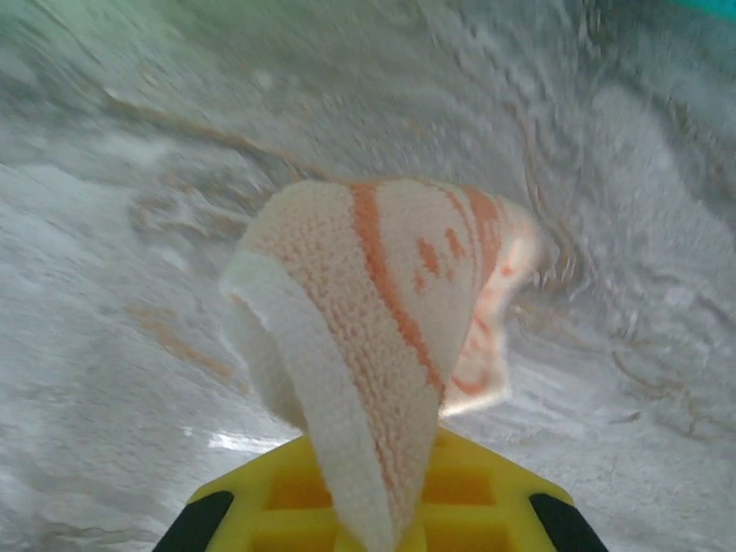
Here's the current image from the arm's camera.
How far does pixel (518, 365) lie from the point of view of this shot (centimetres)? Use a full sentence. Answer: The camera sees pixel (518, 365) at a depth of 29.7 centimetres.
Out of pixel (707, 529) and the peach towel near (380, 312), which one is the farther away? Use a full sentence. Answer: Ranking pixel (707, 529) and the peach towel near (380, 312) by depth, the farther comes out as pixel (707, 529).
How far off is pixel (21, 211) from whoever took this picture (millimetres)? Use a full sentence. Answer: The depth of pixel (21, 211) is 248 millimetres.
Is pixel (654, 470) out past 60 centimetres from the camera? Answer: no
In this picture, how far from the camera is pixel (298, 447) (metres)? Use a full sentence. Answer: Pixel (298, 447) appears at a camera distance of 0.076 metres.
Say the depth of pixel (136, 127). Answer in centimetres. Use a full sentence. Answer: The estimated depth of pixel (136, 127) from the camera is 25.2 centimetres.
